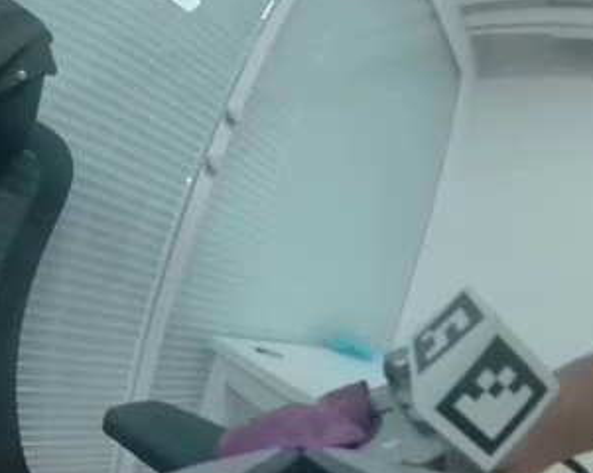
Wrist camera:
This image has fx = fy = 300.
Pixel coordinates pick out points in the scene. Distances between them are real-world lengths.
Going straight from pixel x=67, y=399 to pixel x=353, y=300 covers 88.2 cm.
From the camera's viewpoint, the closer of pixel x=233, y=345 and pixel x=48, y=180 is pixel x=48, y=180.
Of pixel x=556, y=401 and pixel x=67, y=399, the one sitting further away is pixel x=67, y=399.
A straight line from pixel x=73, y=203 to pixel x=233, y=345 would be 39.5 cm long.
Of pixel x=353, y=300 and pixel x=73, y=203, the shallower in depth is pixel x=73, y=203.
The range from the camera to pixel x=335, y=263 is 92.3 cm.
